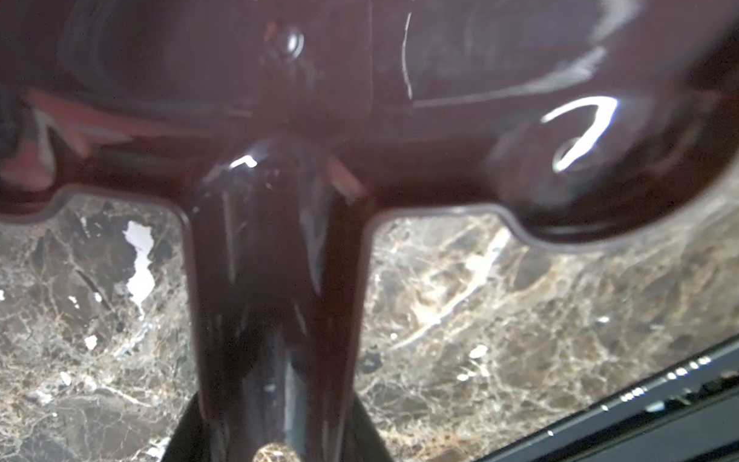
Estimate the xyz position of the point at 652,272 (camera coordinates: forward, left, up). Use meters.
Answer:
(0.126, -0.070, -0.009)

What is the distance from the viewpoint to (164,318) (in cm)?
12.6

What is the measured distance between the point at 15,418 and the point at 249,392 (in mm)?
165

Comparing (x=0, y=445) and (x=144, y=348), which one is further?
(x=0, y=445)

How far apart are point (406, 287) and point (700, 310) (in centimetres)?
7.6

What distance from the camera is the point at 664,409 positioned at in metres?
0.159

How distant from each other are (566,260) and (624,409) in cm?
6.4

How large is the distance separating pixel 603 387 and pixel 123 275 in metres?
0.152

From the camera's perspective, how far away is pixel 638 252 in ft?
0.399

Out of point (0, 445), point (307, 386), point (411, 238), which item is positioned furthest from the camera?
point (0, 445)

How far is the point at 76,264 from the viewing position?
0.112 m

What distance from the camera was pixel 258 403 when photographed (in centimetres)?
6.9

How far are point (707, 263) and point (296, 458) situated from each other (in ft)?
0.367

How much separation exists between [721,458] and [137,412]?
20.5cm

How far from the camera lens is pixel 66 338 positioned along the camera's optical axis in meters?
0.130

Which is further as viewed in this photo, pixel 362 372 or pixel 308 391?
pixel 362 372

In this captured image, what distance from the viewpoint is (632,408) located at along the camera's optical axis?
15.8 cm

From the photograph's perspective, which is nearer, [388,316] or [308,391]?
[308,391]

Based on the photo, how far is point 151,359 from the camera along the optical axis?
137 millimetres

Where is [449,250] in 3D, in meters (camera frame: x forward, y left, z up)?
(0.118, -0.020, -0.004)

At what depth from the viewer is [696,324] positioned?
137 millimetres

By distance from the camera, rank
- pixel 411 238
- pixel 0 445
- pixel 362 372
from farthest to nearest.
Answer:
pixel 0 445 > pixel 362 372 > pixel 411 238

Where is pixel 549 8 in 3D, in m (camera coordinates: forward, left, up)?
(0.087, -0.034, 0.041)
